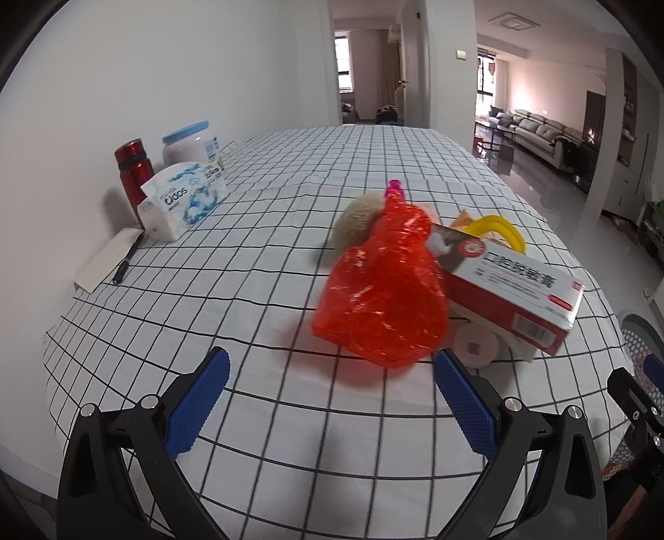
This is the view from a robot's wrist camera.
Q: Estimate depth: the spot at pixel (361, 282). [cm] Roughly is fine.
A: around 17 centimeters
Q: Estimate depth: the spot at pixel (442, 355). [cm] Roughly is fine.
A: around 10 centimeters
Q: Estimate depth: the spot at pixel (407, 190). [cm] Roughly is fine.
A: around 42 centimeters
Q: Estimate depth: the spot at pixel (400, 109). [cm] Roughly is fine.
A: around 294 centimeters
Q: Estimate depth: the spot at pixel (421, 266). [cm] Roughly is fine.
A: around 16 centimeters
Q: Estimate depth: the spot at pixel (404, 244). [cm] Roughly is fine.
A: around 17 centimeters
